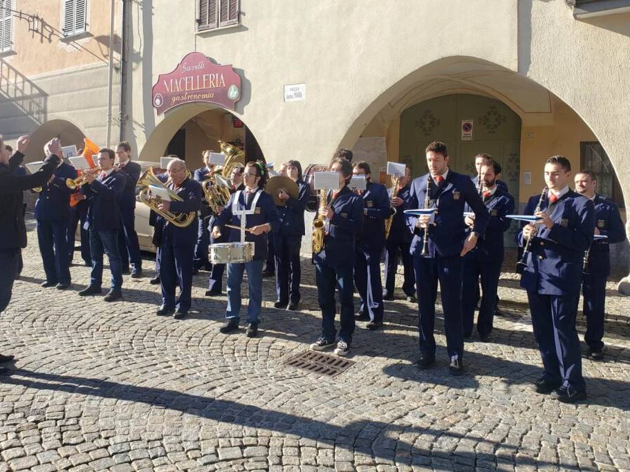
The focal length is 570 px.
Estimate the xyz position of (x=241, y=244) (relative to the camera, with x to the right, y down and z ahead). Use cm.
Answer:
(-74, 9, 561)

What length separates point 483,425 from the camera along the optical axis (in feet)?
12.8

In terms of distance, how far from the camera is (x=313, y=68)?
430 inches

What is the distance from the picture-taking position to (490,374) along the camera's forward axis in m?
4.88

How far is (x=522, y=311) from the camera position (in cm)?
712

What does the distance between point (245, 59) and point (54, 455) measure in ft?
32.4

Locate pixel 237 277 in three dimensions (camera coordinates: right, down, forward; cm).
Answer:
(-82, 44, 599)

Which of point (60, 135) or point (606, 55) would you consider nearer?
point (606, 55)

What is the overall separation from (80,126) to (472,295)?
1244 cm

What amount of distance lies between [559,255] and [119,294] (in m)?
5.27

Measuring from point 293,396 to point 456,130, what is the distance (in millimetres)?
9886

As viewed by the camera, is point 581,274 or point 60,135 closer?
point 581,274

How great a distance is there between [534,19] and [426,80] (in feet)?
10.3

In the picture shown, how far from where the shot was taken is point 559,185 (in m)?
4.39

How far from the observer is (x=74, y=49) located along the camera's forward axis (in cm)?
1488

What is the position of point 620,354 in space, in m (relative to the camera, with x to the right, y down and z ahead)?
(2.93, 1.14, 5.48)

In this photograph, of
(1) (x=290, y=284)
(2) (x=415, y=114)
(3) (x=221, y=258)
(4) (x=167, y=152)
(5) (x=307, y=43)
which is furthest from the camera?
(4) (x=167, y=152)

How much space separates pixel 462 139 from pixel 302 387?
960cm

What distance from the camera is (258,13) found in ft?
38.2

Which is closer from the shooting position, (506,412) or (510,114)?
(506,412)

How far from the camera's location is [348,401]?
4256mm

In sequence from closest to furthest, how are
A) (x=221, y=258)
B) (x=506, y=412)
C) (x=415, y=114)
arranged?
(x=506, y=412) < (x=221, y=258) < (x=415, y=114)

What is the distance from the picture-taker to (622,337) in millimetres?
6040
